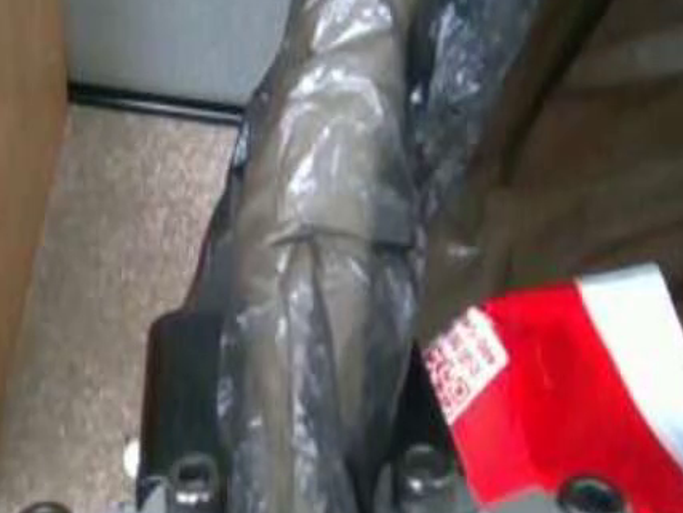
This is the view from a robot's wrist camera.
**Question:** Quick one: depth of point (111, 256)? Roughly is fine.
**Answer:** roughly 53cm

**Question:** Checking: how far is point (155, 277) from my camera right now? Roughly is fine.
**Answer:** roughly 53cm

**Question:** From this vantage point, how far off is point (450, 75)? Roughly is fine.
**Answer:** roughly 14cm

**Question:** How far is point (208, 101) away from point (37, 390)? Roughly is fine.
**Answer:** roughly 22cm

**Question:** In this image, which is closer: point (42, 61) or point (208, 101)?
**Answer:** point (42, 61)

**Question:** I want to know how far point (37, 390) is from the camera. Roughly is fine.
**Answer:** roughly 47cm

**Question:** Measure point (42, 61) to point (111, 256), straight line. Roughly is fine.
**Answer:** roughly 11cm

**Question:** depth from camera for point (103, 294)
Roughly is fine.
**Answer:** roughly 52cm

